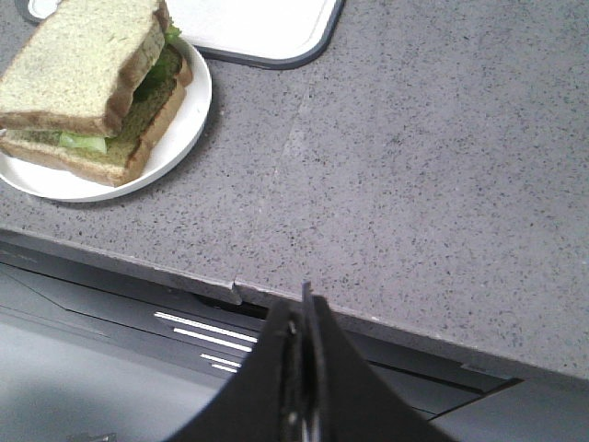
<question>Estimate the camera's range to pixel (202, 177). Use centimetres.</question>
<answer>Around 34.9 centimetres.</answer>
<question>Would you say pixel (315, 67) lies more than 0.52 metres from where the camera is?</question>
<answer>No</answer>
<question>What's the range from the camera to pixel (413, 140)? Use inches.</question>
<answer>About 14.0 inches from the camera.</answer>
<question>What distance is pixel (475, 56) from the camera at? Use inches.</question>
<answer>I'd estimate 15.5 inches.</answer>
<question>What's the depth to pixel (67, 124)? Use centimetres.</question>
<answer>About 30.0 centimetres from the camera.</answer>
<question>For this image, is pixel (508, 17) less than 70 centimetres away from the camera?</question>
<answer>Yes</answer>
